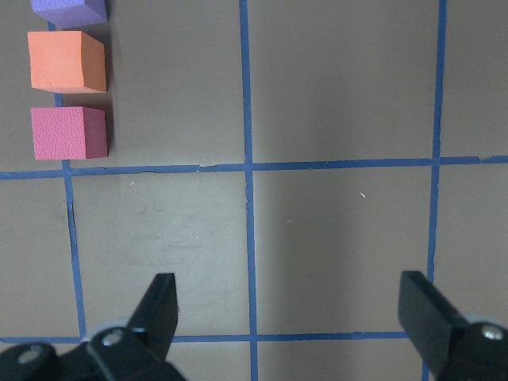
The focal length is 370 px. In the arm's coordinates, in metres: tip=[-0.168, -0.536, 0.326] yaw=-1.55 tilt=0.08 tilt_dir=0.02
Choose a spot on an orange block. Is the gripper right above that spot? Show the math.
Orange block: pixel (67, 65)
Going straight down, the gripper lands at: (275, 188)
Error right in the picture: about -0.229 m
Error up in the picture: about 0.148 m
Picture right, in the arm's axes = (cos(yaw), sin(yaw)) = (cos(-1.55), sin(-1.55)) = (0.021, -1.000)
Picture up, in the arm's axes = (-sin(yaw), cos(yaw)) = (1.000, 0.021)
Move = error right * picture right + error up * picture up = -0.229 * (0.021, -1.000) + 0.148 * (1.000, 0.021) = (0.143, 0.232) m
Target = tip + move = (-0.168, -0.536) + (0.143, 0.232) = (-0.025, -0.304) m
Length of the move = sqrt(0.143^2 + 0.232^2) = 0.273 m
Lined up (within 0.02 m)? 0.273 >= 0.02, so no
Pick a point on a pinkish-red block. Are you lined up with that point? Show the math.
Pinkish-red block: pixel (67, 132)
Going straight down, the gripper lands at: (275, 188)
Error right in the picture: about -0.236 m
Error up in the picture: about 0.074 m
Picture right, in the arm's axes = (cos(yaw), sin(yaw)) = (cos(-1.55), sin(-1.55)) = (0.021, -1.000)
Picture up, in the arm's axes = (-sin(yaw), cos(yaw)) = (1.000, 0.021)
Move = error right * picture right + error up * picture up = -0.236 * (0.021, -1.000) + 0.074 * (1.000, 0.021) = (0.069, 0.238) m
Target = tip + move = (-0.168, -0.536) + (0.069, 0.238) = (-0.099, -0.298) m
Length of the move = sqrt(0.069^2 + 0.238^2) = 0.248 m
Lined up (within 0.02 m)? 0.248 >= 0.02, so no
